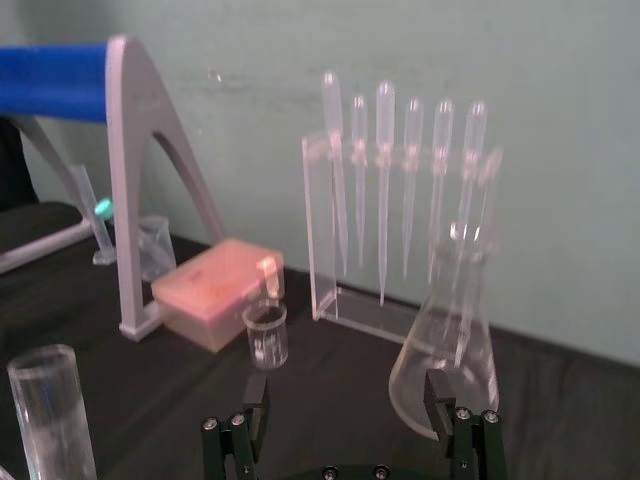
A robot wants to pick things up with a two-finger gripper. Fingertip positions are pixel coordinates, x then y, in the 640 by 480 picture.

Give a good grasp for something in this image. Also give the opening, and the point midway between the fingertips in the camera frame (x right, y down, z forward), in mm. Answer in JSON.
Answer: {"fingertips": [[236, 344], [299, 332]], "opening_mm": 59, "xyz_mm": [-52, 86, 369]}

